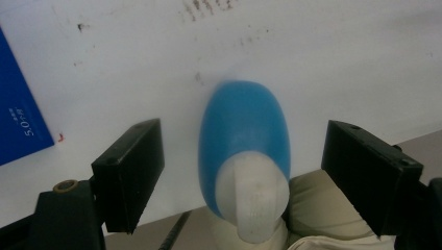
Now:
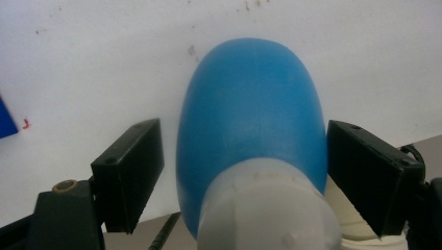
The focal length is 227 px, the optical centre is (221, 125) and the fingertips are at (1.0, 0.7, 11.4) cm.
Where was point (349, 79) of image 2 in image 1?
[325, 97]
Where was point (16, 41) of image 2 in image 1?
[57, 71]
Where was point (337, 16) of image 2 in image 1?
[313, 48]
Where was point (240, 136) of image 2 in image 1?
[237, 139]
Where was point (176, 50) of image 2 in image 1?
[185, 76]
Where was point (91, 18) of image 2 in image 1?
[118, 52]
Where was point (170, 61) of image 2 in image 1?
[180, 85]
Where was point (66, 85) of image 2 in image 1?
[95, 105]
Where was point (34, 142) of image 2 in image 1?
[67, 152]
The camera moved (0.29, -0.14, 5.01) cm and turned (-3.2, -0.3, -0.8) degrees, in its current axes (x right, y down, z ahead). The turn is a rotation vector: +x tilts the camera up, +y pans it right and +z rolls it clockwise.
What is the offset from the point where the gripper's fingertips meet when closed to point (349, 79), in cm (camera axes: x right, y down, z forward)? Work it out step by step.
Match in image 1: (325, 97)
Lens distortion: small
Corrected for the turn = (325, 97) rotated by (3.2, 0.3, 0.8) degrees = (328, 85)
Parallax in x = 328 − 349 = -21 px
Pixels from centre = 328 − 221 = 107 px
Depth = (focal length × move right − pixels from centre × move ahead) / parallax = (227 × 0.29 − 107 × 5.01) / (-21) = (65.83 − 536.07) / (-21) = -470.24 / (-21) = 22.4 cm
Right of the camera ≈ 12.8 cm
Down from the camera ≈ -4.5 cm
From the fingertips = (right, down, depth) − fingertips = (12.8, -4.5, 22.4) − (1.0, 0.7, 11.4) = (11.8, -5.2, 11.0) cm
If I closed now, would that point be between the fingertips? no
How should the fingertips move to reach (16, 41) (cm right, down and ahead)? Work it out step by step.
Match in image 1: (57, 71)
Lens distortion: small
Corrected for the turn = (57, 71) rotated by (3.2, 0.3, 0.8) degrees = (57, 55)
Parallax in x = 57 − 16 = 41 px
Pixels from centre = 57 − 221 = -164 px
Depth = (focal length × move right − pixels from centre × move ahead) / parallax = (227 × 0.29 − (-164) × 5.01) / 41 = (65.83 − (-821.64)) / 41 = 887.47 / 41 = 21.6 cm
Right of the camera ≈ -19.7 cm
Down from the camera ≈ -8.1 cm
From the fingertips = (right, down, depth) − fingertips = (-19.7, -8.1, 21.6) − (1.0, 0.7, 11.4) = (-20.7, -8.8, 10.2) cm
If I closed now, would that point be between the fingertips? no
